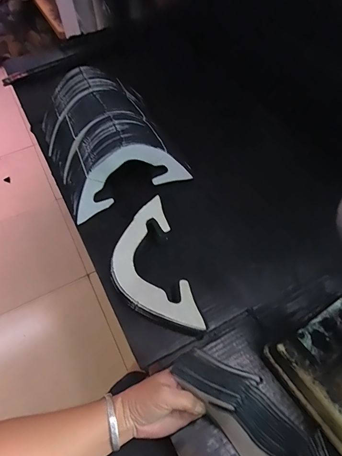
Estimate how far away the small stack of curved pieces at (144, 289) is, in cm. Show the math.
Opposite edges: (154, 197), (203, 331)
True size ≈ 24.7 cm
Apparent size = √((203 − 154)² + (331 − 197)²) = 143 px
Focal length ≈ 320 px
Distance from the camera = focal length × true size / apparent size = 320 × 24.7 / 143 = 55.3 cm
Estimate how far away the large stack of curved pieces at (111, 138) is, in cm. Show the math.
Opposite edges: (61, 79), (112, 205)
True size ≈ 30.2 cm
Apparent size = √((112 − 61)² + (205 − 79)²) = 136 px
Distance from the camera = focal length × true size / apparent size = 320 × 30.2 / 136 = 71.1 cm
